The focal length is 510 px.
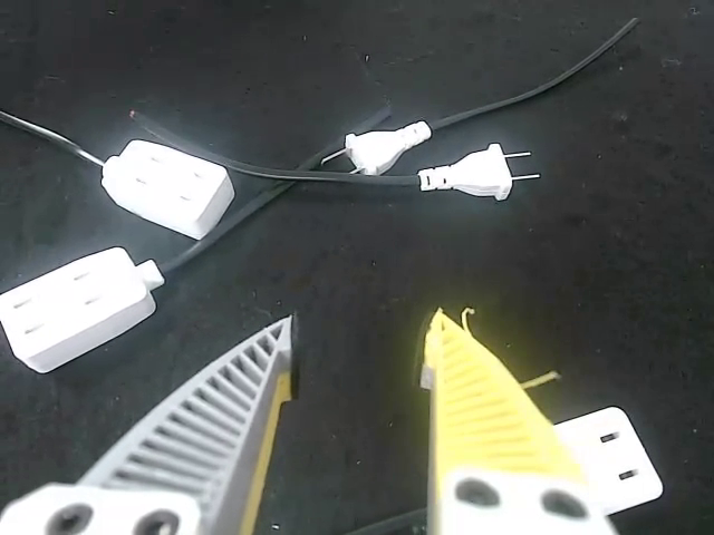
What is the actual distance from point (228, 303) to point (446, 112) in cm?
14.1

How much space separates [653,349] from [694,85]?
0.492 ft

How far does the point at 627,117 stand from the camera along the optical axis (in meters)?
0.248

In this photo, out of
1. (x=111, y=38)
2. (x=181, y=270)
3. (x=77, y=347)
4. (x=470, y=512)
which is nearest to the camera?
(x=470, y=512)

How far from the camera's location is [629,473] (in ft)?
0.524

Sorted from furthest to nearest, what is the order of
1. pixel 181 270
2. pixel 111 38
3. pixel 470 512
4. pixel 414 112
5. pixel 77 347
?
pixel 111 38, pixel 414 112, pixel 181 270, pixel 77 347, pixel 470 512

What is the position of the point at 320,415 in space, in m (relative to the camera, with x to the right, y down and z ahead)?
(-0.009, 0.057, 0.186)

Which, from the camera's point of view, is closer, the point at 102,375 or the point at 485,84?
the point at 102,375

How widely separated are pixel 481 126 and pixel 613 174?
0.063 metres

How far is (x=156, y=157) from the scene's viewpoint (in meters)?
0.218

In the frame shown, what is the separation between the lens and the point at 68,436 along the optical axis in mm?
184

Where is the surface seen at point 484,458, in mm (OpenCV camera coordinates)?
(23, 33, 85)

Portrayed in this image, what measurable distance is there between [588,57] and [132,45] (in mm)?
243

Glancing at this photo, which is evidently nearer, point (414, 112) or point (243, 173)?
point (243, 173)

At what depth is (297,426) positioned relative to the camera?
7.24 inches

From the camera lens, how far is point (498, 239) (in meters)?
0.218

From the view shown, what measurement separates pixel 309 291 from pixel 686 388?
0.146 m

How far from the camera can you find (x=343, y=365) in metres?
0.194

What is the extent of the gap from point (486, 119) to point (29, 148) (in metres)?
0.222

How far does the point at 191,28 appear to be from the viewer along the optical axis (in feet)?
0.932

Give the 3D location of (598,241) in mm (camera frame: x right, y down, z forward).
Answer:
(108, -7, 217)

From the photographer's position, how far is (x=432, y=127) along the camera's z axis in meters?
0.244
